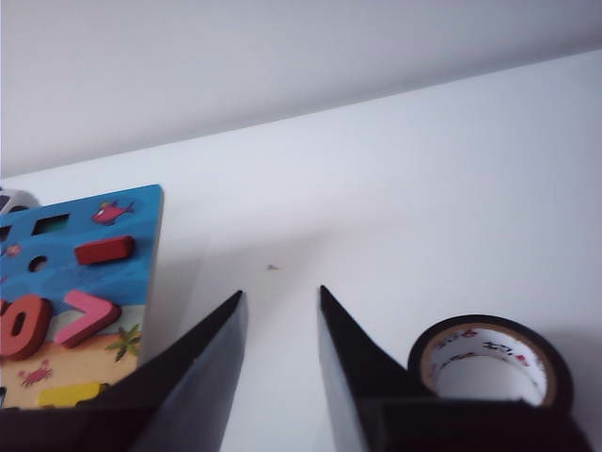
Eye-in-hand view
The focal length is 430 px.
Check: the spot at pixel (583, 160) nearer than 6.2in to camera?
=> no
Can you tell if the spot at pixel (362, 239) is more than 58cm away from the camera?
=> no
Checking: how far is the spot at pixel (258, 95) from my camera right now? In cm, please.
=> around 54.3cm
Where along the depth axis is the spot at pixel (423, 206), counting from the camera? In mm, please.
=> around 328mm
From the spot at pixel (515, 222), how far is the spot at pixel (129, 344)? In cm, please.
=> around 25.3cm
